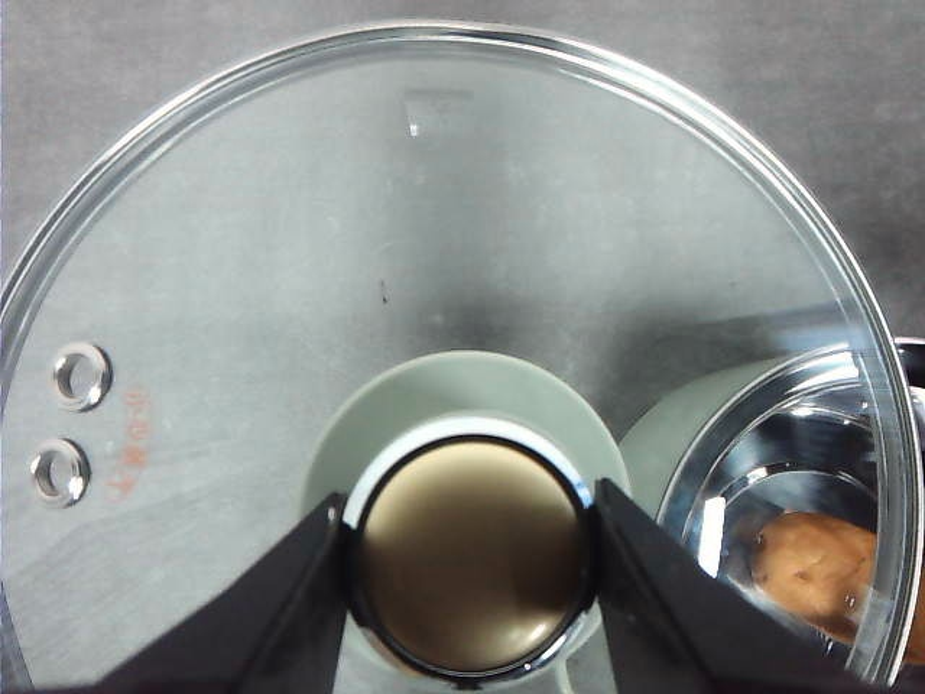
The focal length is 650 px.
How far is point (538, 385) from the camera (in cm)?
12.8
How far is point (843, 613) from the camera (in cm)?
31.1
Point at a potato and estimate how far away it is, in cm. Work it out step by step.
Position in the image: (814, 557)
Edges: (798, 615), (824, 516)
Span in pixels = sqrt((824 - 798)^2 + (615 - 516)^2) = 102 px
Actual span ≈ 5.0 cm
Distance = focal length * actual span / span in pixels = 650 * 5.0 / 102 = 31.9 cm
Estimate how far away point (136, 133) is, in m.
0.15
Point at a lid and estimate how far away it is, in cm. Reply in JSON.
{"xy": [373, 198], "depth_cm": 44.7}
